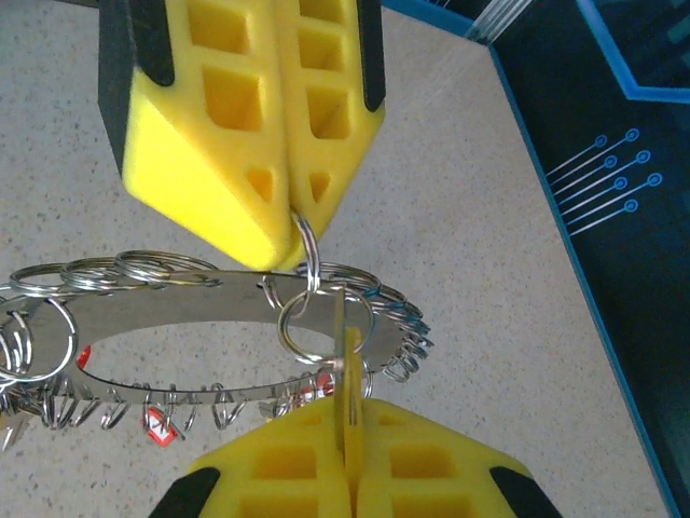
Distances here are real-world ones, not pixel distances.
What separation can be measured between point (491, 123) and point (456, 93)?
7.3 cm

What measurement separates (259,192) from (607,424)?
1.926 ft

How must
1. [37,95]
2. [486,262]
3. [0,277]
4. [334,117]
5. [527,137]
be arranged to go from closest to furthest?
[334,117] < [0,277] < [37,95] < [486,262] < [527,137]

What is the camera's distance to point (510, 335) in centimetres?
49.2

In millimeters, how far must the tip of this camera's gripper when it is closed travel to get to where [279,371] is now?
265

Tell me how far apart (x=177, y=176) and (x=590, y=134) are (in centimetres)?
71.7

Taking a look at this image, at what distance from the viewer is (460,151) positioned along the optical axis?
59.1 centimetres

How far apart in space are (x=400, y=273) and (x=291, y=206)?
373mm

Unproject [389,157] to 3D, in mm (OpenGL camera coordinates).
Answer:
(52, 129, -514)

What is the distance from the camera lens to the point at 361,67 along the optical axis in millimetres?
89

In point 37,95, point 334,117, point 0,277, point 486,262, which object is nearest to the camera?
point 334,117

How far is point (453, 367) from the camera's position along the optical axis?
17.05 inches

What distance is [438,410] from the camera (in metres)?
0.404

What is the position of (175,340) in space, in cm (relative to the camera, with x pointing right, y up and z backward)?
(-12.9, -5.8, -31.7)

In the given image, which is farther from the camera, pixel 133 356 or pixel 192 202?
pixel 133 356

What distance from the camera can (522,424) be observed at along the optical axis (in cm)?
44.7

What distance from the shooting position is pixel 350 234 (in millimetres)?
438

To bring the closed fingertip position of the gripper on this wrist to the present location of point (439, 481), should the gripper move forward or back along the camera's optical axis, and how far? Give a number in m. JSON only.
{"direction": "back", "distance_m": 0.034}

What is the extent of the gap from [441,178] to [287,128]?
0.492 meters

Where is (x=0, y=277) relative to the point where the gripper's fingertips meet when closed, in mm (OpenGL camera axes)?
(-234, 25, -188)

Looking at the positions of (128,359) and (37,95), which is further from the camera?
(37,95)

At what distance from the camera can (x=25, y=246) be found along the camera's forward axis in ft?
0.965

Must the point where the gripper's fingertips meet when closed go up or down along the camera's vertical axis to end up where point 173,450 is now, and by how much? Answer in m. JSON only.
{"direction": "down", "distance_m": 0.094}

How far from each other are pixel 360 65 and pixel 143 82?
0.044 meters

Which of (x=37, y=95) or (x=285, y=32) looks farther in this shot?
(x=37, y=95)

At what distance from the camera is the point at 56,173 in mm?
323

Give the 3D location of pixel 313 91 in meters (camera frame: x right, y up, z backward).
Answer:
(-0.007, 0.034, -0.083)
